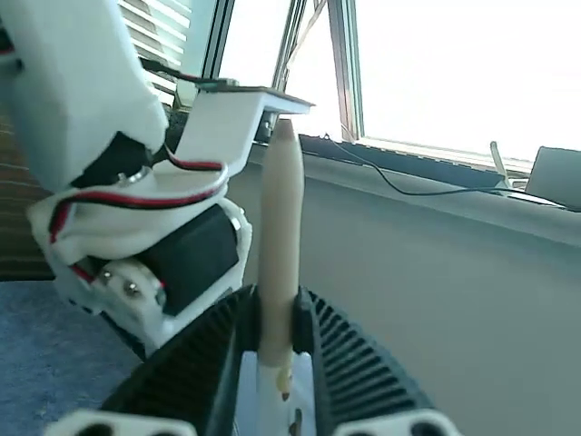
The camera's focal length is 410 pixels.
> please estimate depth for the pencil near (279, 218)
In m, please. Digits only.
0.120
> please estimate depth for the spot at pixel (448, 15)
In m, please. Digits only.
0.838
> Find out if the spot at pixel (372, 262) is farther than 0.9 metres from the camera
no
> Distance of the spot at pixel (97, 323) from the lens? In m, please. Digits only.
0.524
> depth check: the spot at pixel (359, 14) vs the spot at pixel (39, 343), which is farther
spot at pixel (359, 14)
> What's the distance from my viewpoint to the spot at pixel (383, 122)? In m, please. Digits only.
1.029
